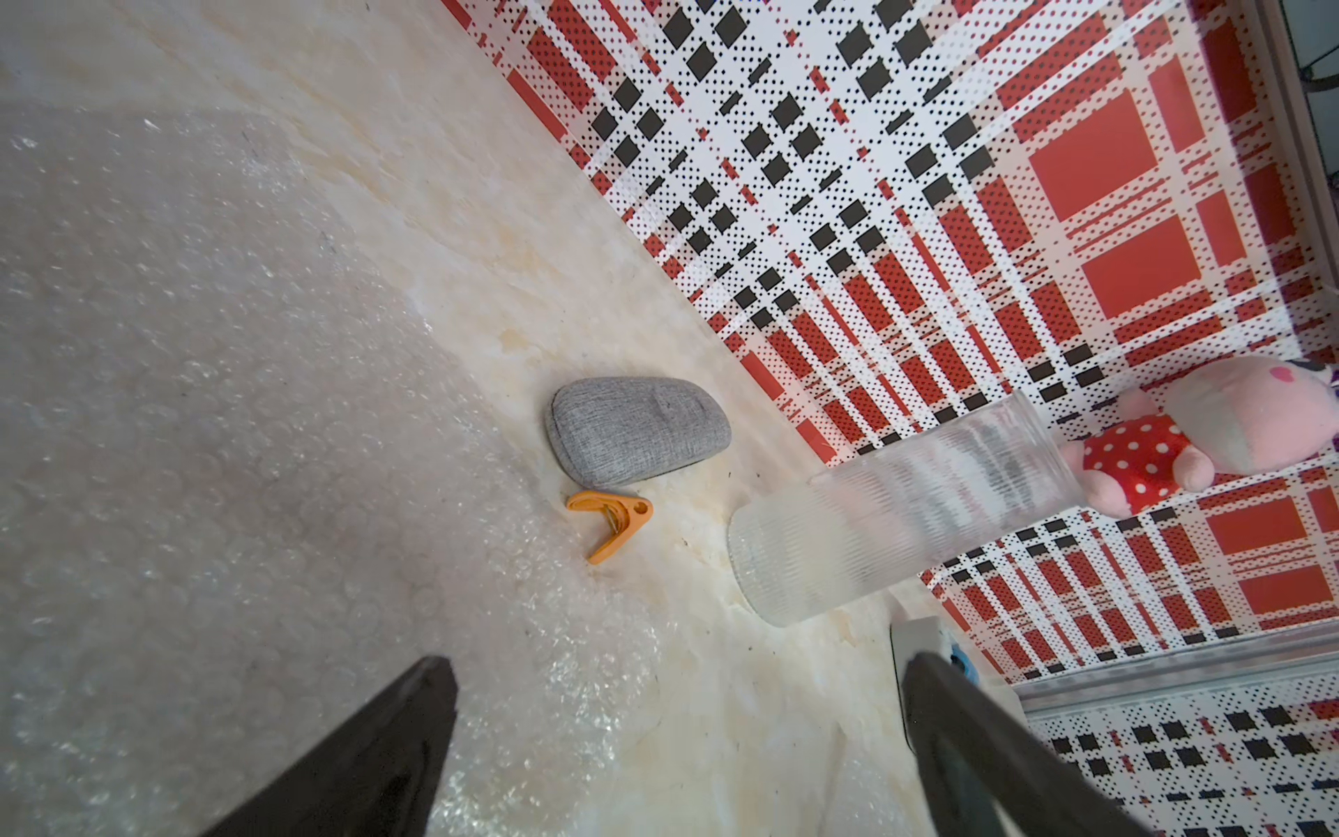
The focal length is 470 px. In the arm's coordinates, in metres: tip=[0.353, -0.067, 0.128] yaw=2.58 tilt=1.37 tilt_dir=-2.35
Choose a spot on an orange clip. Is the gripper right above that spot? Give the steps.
Orange clip: pixel (630, 513)
Spot straight below the gripper: (416, 775)
Error right in the image ≈ 0.066 m
Error up in the image ≈ 0.119 m
Image right, in the arm's axes = (cos(yaw), sin(yaw)) = (cos(2.58), sin(2.58)) = (-0.846, 0.533)
Image up, in the arm's axes = (-sin(yaw), cos(yaw)) = (-0.533, -0.846)
Move = error right * image right + error up * image up = 0.066 * (-0.846, 0.533) + 0.119 * (-0.533, -0.846) = (-0.119, -0.065) m
Goal = tip + move = (0.353, -0.067) + (-0.119, -0.065) = (0.234, -0.132) m
Length of the move = sqrt((-0.119)^2 + (-0.065)^2) = 0.136 m
Lined up (within 0.02 m)? 0.136 >= 0.02, so no
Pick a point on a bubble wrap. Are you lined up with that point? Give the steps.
Bubble wrap: pixel (276, 515)
Spot straight below the gripper: (416, 775)
Error right in the image ≈ -0.072 m
Error up in the image ≈ 0.056 m
Image right, in the arm's axes = (cos(yaw), sin(yaw)) = (cos(2.58), sin(2.58)) = (-0.846, 0.533)
Image up, in the arm's axes = (-sin(yaw), cos(yaw)) = (-0.533, -0.846)
Move = error right * image right + error up * image up = -0.072 * (-0.846, 0.533) + 0.056 * (-0.533, -0.846) = (0.031, -0.086) m
Goal = tip + move = (0.353, -0.067) + (0.031, -0.086) = (0.384, -0.153) m
Length of the move = sqrt(0.031^2 + (-0.086)^2) = 0.091 m
Lined up (within 0.02 m)? 0.091 >= 0.02, so no
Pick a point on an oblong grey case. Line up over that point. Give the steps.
Oblong grey case: pixel (630, 428)
Spot straight below the gripper: (416, 775)
Error right in the image ≈ 0.042 m
Error up in the image ≈ 0.148 m
Image right, in the arm's axes = (cos(yaw), sin(yaw)) = (cos(2.58), sin(2.58)) = (-0.846, 0.533)
Image up, in the arm's axes = (-sin(yaw), cos(yaw)) = (-0.533, -0.846)
Move = error right * image right + error up * image up = 0.042 * (-0.846, 0.533) + 0.148 * (-0.533, -0.846) = (-0.114, -0.103) m
Goal = tip + move = (0.353, -0.067) + (-0.114, -0.103) = (0.239, -0.170) m
Length of the move = sqrt((-0.114)^2 + (-0.103)^2) = 0.154 m
Lined up before moving (within 0.02 m)? 0.154 >= 0.02, so no
